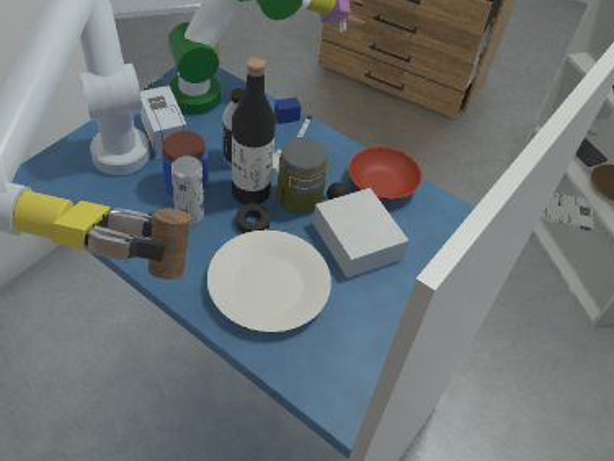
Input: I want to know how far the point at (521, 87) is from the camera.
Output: Close to 277.2 cm.
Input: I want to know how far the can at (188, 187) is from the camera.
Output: Close to 111.1 cm.
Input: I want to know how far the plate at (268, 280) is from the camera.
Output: Close to 112.8 cm.
